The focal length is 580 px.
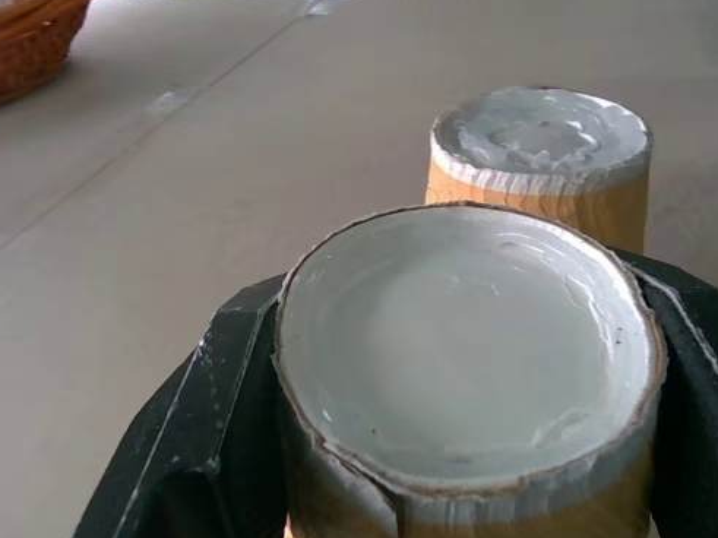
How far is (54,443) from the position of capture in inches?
7.17

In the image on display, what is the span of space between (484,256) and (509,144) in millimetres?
66

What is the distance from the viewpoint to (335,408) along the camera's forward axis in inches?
2.63

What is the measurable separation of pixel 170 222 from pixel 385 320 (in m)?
0.223

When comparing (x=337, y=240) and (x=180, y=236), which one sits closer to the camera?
(x=337, y=240)

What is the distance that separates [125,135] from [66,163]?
0.040 metres

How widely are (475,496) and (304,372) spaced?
2.4cm

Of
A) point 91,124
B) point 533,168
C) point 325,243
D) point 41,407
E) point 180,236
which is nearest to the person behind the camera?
point 325,243

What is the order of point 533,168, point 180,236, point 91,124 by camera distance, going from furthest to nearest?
1. point 91,124
2. point 180,236
3. point 533,168

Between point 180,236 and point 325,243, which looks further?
point 180,236

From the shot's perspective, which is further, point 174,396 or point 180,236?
point 180,236

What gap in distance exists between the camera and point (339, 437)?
63mm

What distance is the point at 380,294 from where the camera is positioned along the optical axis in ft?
0.268

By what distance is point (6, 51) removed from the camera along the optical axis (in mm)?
388

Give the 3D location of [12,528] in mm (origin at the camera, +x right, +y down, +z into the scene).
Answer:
(-92, 69, 160)

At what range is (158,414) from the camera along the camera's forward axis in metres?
0.065

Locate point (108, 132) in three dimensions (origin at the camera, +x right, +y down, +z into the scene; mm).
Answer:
(-159, -88, 376)

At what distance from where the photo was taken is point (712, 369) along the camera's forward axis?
2.37 inches

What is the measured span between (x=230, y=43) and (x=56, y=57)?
139 mm

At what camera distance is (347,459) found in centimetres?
6.1

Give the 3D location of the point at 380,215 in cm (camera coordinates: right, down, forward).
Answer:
(0.4, -0.9, 9.2)

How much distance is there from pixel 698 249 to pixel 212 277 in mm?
195

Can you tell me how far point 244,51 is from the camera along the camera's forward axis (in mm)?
484
